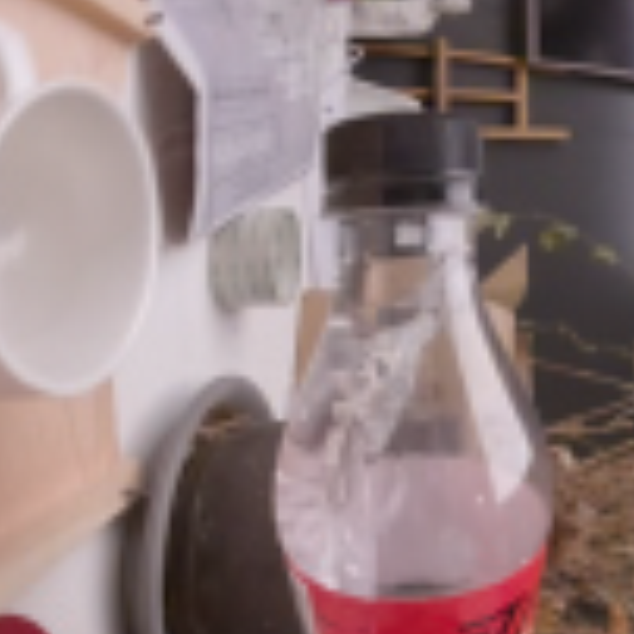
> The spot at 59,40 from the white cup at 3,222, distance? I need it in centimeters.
11.8 centimeters.
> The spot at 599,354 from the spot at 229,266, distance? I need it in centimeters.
227.0 centimeters.
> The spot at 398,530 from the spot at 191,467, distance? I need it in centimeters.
29.7 centimeters.
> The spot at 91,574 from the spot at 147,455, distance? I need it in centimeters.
9.1 centimeters.
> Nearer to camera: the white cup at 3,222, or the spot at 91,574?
The white cup at 3,222.
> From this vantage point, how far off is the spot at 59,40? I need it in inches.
8.9 inches.
